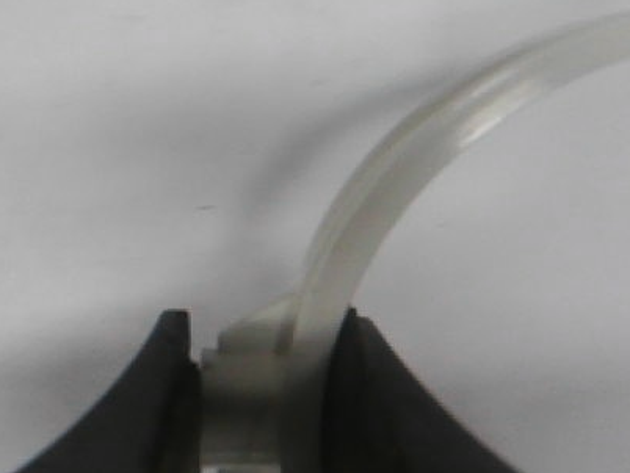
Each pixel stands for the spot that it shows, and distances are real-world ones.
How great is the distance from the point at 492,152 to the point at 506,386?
2.24 inches

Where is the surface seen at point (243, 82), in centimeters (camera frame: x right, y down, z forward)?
(-1.7, -3.7, 18.1)

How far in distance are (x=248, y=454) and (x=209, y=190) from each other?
75 millimetres

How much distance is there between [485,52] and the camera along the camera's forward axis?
0.189m

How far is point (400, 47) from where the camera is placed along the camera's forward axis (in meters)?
0.186

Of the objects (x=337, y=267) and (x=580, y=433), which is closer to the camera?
(x=337, y=267)

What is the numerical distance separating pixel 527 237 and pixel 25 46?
0.420 ft

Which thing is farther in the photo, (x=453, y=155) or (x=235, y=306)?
(x=235, y=306)

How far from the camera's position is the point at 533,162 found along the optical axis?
0.192m

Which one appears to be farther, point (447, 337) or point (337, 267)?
point (447, 337)

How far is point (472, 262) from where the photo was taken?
0.191 m

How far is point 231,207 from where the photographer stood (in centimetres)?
18.2

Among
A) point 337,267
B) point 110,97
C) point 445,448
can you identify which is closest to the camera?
point 445,448

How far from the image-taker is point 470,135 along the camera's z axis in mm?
120

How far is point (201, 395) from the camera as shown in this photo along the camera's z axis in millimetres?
119

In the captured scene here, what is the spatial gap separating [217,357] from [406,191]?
39 millimetres

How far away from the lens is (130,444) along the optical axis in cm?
8.2

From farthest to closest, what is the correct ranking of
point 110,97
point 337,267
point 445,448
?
point 110,97 → point 337,267 → point 445,448

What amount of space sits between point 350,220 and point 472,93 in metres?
0.027

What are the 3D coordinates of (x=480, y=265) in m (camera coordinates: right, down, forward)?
(0.040, 0.007, 0.191)

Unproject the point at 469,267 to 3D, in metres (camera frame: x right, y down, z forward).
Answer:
(0.037, 0.007, 0.191)

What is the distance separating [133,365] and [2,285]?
0.085 metres

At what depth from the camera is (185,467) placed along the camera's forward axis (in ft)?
0.338
